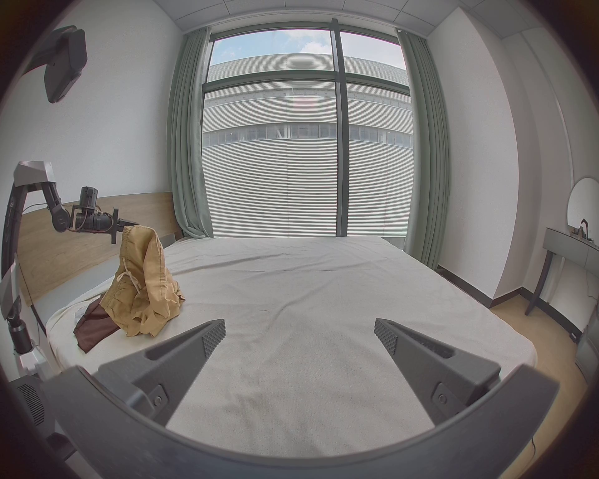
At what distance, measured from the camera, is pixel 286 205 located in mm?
1524

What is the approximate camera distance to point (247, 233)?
1.570 meters

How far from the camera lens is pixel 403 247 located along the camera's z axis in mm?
1490

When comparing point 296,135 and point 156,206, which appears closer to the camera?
point 156,206

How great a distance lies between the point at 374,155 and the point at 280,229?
1.153 metres

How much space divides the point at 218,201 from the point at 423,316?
5.679 ft

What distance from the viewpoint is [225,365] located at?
12.55 inches

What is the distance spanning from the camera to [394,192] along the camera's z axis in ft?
4.620

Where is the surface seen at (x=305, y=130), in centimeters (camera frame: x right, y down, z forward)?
(5.9, -103.9, 135.3)

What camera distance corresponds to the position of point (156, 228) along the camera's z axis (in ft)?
3.563

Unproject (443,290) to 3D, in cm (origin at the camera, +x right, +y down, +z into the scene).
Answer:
(66.3, 22.9, 56.8)

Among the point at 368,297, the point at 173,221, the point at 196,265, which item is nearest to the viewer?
the point at 368,297

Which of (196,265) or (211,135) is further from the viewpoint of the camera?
(211,135)

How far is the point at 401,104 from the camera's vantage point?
118.2cm

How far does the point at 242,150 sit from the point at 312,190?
0.770 metres

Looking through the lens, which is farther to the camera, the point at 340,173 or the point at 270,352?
the point at 340,173

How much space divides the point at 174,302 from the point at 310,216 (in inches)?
51.77

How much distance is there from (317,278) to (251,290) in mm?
306

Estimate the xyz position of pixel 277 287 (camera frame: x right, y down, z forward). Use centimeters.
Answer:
(-9.4, 20.3, 66.8)

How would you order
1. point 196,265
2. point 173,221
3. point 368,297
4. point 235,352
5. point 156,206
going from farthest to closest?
1. point 173,221
2. point 156,206
3. point 196,265
4. point 368,297
5. point 235,352

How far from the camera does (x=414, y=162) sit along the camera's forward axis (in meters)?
1.258

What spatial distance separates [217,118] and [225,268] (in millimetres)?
1487

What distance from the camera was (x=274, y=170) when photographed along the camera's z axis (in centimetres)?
143.4
